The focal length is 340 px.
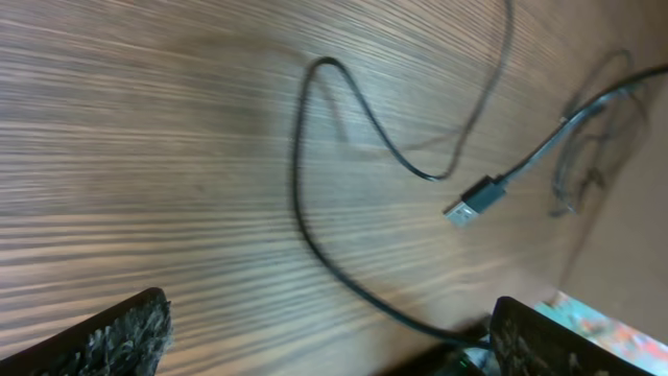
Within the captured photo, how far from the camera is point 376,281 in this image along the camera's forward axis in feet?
1.02

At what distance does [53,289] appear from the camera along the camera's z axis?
153 millimetres

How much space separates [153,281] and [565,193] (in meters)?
0.60

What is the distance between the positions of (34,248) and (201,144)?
8.2 centimetres

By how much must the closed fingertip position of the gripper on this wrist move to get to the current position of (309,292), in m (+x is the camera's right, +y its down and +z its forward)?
(-0.019, 0.046, 0.165)

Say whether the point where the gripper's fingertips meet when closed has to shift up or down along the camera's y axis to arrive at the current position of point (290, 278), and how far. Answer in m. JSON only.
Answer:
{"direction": "down", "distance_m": 0.030}

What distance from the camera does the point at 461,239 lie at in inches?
15.18

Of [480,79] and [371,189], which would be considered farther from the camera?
[480,79]

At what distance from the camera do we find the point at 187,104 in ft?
0.52

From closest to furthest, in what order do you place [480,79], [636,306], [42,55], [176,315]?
[42,55], [176,315], [480,79], [636,306]

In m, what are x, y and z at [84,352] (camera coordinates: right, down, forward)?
(-0.048, 0.031, 0.064)

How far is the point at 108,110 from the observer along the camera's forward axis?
14.0 cm

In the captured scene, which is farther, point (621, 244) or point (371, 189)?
point (621, 244)

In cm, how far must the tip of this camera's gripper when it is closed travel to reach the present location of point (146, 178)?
11.5

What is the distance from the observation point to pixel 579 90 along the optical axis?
1.407 feet

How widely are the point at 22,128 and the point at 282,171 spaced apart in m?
0.12

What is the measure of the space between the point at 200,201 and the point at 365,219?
0.13 meters

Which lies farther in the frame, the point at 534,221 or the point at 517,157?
the point at 534,221

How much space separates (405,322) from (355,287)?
4.82 inches

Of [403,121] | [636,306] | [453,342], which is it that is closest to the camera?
[403,121]

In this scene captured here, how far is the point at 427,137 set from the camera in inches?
10.86

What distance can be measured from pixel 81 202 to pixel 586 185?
72.5 cm

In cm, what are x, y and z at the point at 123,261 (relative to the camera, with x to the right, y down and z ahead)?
(-10.5, 3.6, 16.7)

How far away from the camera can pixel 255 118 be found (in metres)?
0.18

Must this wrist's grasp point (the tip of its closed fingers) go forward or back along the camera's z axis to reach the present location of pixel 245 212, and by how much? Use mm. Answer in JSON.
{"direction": "forward", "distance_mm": 104}

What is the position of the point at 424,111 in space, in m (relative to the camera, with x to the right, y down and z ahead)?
(0.069, -0.060, 0.261)

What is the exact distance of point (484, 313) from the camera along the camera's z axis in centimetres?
53.6
